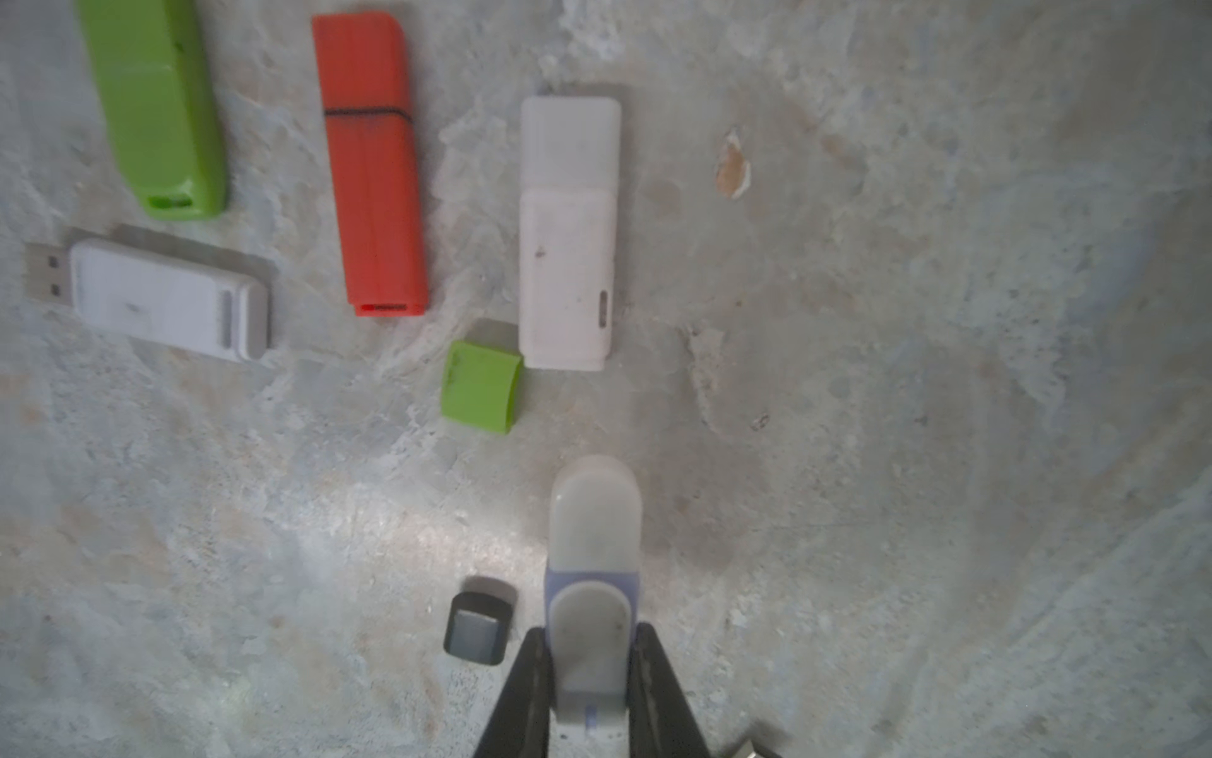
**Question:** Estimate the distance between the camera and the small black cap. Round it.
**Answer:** 12 cm

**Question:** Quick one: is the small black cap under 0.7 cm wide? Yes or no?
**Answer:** No

